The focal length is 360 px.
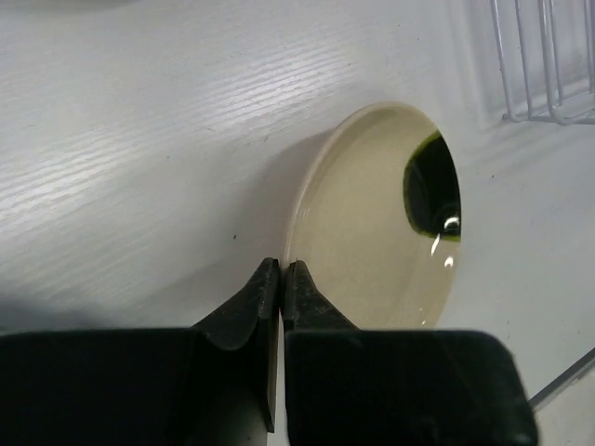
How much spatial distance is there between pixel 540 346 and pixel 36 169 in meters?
0.35

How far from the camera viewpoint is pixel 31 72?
0.495ft

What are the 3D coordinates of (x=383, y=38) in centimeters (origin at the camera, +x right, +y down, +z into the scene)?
(4.8, -10.8, 20.6)

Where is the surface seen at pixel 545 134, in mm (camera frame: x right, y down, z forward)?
(178, -68, 261)

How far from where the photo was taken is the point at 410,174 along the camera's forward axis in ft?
0.69

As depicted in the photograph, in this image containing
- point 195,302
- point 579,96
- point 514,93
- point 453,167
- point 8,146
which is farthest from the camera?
point 579,96

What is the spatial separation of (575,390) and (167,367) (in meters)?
0.39

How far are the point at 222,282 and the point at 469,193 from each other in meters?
0.17

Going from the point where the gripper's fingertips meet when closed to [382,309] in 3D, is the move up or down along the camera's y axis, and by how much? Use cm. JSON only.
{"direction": "down", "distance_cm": 3.3}

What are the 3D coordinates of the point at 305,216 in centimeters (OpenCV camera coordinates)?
(0.3, -0.6, 17.9)

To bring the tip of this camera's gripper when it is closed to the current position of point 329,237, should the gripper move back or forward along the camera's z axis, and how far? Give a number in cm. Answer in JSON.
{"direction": "forward", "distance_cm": 4.0}

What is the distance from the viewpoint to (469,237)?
24.7cm

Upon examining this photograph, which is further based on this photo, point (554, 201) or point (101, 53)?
point (554, 201)

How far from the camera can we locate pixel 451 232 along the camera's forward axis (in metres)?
0.23

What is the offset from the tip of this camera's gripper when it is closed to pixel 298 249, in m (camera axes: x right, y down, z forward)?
(0.005, -0.006, 0.030)

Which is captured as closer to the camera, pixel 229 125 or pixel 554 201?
pixel 229 125

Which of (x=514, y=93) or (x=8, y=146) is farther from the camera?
(x=514, y=93)

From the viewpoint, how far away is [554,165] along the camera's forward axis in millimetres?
268

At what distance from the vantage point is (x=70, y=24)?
154 mm

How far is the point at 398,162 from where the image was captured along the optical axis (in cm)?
20.3

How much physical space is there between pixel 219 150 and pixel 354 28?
0.10 metres

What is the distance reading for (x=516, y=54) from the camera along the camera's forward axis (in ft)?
0.79

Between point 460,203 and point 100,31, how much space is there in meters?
0.22

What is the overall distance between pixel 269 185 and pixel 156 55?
0.264ft

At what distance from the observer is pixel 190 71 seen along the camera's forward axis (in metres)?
0.17

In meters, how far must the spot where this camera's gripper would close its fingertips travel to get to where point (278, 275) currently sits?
0.02

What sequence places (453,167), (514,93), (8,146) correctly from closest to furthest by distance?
1. (8,146)
2. (453,167)
3. (514,93)
